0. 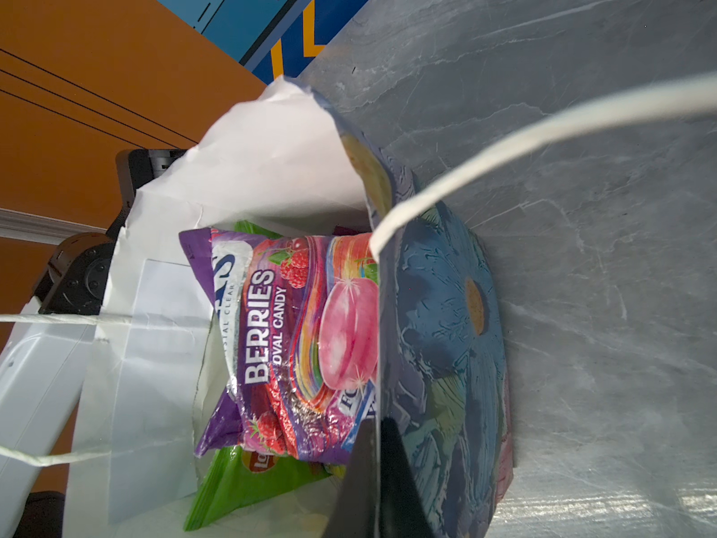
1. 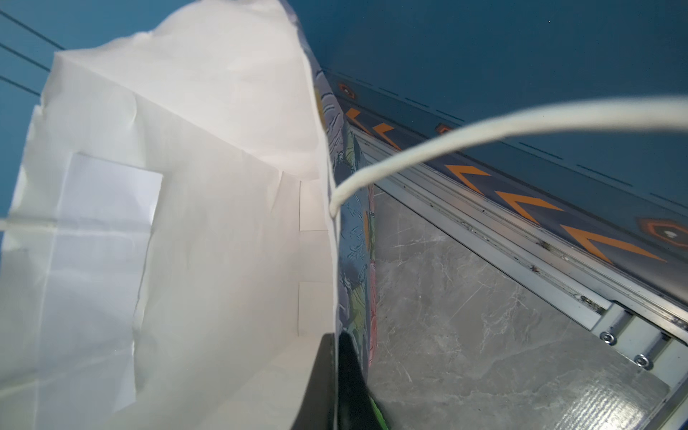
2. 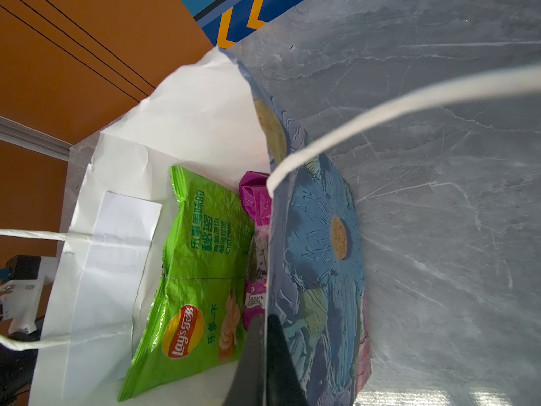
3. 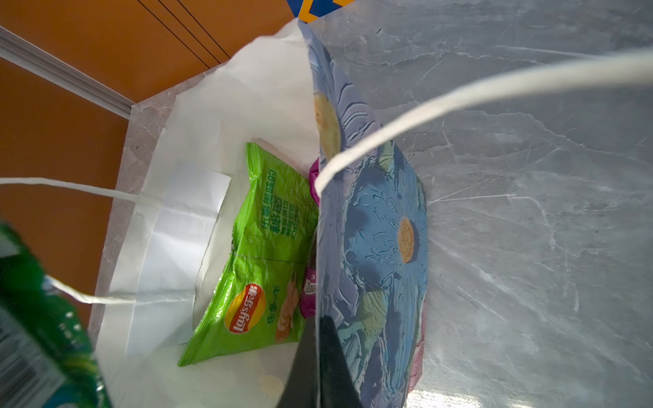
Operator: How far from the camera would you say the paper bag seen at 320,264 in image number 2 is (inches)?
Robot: approximately 6.0 inches
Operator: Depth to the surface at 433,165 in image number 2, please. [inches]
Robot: approximately 11.9 inches
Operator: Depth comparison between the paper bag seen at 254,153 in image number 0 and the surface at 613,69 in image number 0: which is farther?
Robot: the surface at 613,69 in image number 0
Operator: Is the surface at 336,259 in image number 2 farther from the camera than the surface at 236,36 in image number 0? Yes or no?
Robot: no
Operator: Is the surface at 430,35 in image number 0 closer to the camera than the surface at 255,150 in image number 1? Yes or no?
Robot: no
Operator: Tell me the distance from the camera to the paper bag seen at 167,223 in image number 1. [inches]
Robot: approximately 5.6 inches
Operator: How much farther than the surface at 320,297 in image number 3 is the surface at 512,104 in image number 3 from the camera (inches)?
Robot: approximately 8.9 inches
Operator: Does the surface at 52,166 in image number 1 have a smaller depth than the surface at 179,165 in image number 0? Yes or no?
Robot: yes
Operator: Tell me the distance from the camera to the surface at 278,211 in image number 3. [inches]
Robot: approximately 8.2 inches
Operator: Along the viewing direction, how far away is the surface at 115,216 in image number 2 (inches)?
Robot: approximately 9.0 inches
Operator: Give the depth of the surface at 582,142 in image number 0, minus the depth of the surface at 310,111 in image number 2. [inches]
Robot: -4.7 inches
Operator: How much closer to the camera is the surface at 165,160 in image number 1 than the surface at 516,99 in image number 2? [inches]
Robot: 5.8 inches
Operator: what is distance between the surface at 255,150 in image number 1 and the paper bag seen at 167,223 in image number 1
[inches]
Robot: approximately 3.1 inches
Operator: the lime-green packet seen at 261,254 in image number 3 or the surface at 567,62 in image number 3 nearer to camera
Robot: the lime-green packet seen at 261,254 in image number 3
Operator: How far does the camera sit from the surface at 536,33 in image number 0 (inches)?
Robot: approximately 12.2 inches
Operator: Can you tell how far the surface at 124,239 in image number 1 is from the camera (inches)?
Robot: approximately 4.8 inches
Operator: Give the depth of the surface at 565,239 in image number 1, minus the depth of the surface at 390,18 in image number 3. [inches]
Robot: -3.4 inches
